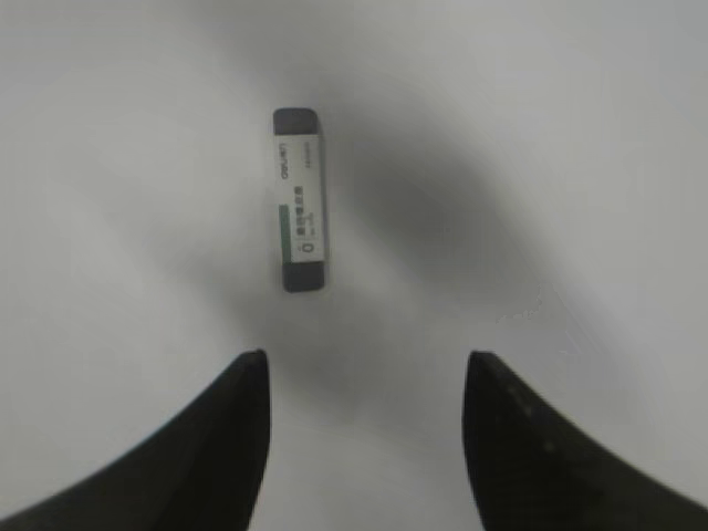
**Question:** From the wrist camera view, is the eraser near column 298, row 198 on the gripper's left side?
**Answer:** Yes.

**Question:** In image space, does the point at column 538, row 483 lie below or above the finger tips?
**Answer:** Below.

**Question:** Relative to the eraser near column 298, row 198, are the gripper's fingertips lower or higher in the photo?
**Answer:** Lower.

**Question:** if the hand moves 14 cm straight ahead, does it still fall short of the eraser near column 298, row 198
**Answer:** No.

